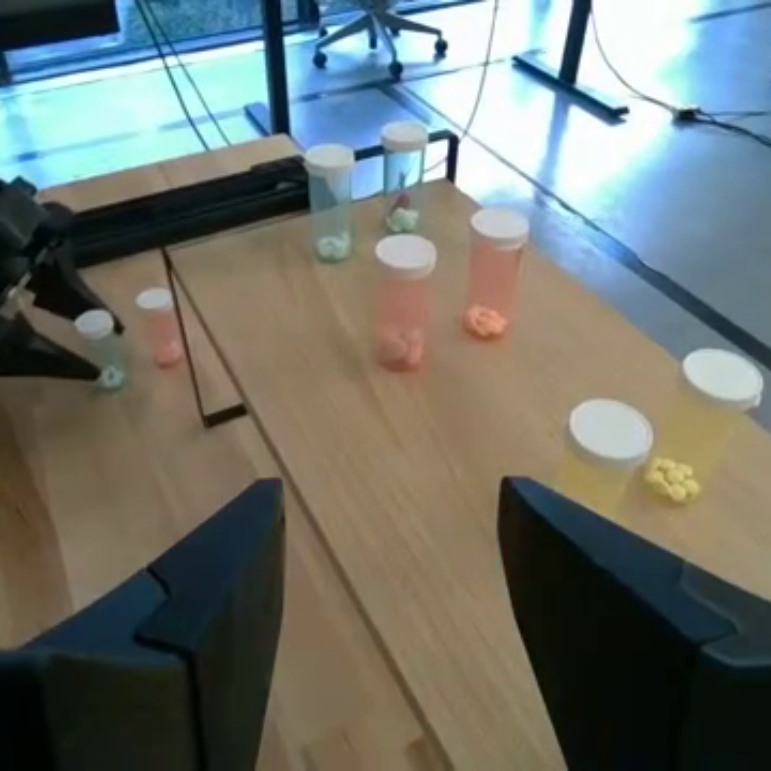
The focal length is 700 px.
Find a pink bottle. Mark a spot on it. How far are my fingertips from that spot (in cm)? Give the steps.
Where the fingertips would meet: pixel (405, 504), depth: about 10.9 cm
Pink bottle: pixel (405, 253), depth: about 30.0 cm
Ahead = object depth - fingertip depth = 30.0 - 10.9 = 19.1 cm
Right of the fingertips: about 1.9 cm
Down from the fingertips: about -7.6 cm
Distance = sqrt(ahead^2 + right^2 + down^2) = sqrt(19.1^2 + 1.9^2 + (-7.6)^2) = 20.6 cm
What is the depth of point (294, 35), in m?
3.720
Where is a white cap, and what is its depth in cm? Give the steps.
Location: (607, 427)
Opposite edges: (567, 424), (651, 442)
Span in the image = sqrt((651 - 567)^2 + (442 - 424)^2) = 86 px
Real span: about 2.6 cm
Depth = focal length * real span / span in the image = 700 * 2.6 / 86 = 21.2 cm
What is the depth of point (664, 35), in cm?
366.7
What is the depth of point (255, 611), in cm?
8.2
